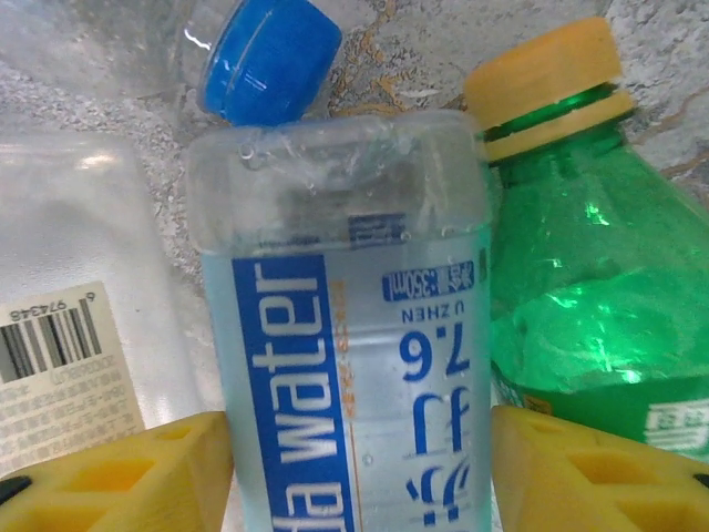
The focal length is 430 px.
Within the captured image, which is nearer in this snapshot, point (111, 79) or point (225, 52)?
point (225, 52)

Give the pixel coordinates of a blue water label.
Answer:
(343, 366)

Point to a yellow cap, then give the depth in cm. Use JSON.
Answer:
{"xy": [547, 80], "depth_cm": 7.8}

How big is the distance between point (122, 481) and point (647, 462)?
85mm

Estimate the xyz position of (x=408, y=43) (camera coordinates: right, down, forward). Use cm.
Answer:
(1.4, -6.0, 11.6)

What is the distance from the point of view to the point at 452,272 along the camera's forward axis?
0.074m

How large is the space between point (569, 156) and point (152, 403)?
0.445 feet

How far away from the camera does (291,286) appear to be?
0.073 m

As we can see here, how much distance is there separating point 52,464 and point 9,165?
0.095 metres

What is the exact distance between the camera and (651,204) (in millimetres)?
83

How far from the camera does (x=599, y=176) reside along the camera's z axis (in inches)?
3.28

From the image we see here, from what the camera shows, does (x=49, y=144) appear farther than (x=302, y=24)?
Yes

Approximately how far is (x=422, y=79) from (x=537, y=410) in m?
0.088

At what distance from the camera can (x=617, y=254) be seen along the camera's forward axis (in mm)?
81

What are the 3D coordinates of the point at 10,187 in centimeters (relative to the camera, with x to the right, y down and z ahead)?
(-9.9, -2.3, 12.3)

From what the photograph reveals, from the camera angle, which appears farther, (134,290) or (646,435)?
(134,290)

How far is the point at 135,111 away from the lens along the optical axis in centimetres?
11.9

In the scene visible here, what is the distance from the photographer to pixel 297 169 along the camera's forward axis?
72 mm

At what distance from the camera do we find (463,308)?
0.251 ft
